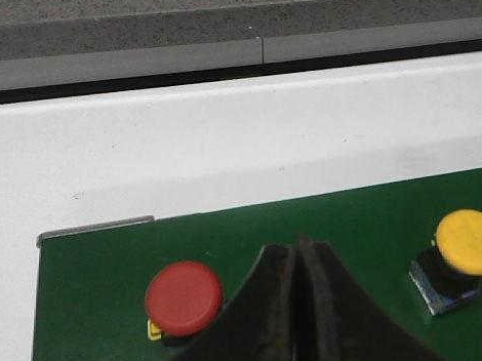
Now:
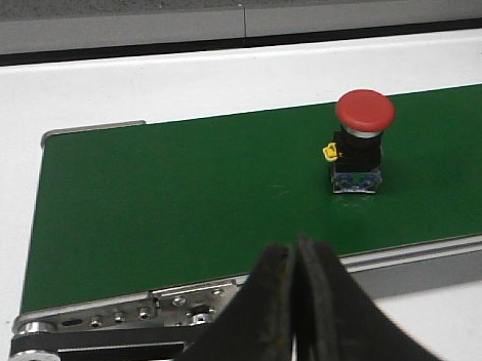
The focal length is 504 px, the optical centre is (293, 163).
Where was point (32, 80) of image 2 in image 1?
[26, 125]
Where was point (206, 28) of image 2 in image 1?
[219, 58]
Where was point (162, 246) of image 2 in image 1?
out of view
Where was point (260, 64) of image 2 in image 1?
[281, 98]
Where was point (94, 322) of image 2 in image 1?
out of view
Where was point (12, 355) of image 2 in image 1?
out of view
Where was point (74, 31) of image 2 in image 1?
[69, 68]
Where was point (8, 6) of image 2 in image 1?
out of view
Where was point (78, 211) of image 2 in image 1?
[80, 348]
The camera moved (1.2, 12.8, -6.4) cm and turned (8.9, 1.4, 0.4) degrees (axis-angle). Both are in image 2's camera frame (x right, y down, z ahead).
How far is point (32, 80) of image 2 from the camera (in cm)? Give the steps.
In image 1: (26, 125)
Lens distortion: small
Corrected for the turn = (26, 125) rotated by (-8.9, -1.4, -0.4) degrees = (10, 205)
Disparity in y = 205 - 80 = 125 px
Pixels from centre = 205 - 163 = 42 px
Depth = (focal length * move down - pixels from centre * move ahead) / disparity = (504 * 12.8 - 42 * (-6.4)) / 125 = (6451.2 - (-268.8)) / 125 = 6720 / 125 = 53.8 cm
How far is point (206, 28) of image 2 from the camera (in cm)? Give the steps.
In image 1: (219, 58)
Lens distortion: small
Corrected for the turn = (219, 58) rotated by (-8.9, -1.4, -0.4) degrees = (207, 138)
Disparity in y = 138 - 28 = 110 px
Pixels from centre = 138 - 163 = -25 px
Depth = (focal length * move down - pixels from centre * move ahead) / disparity = (504 * 12.8 - (-25) * (-6.4)) / 110 = (6451.2 - 160) / 110 = 6291.2 / 110 = 57.2 cm
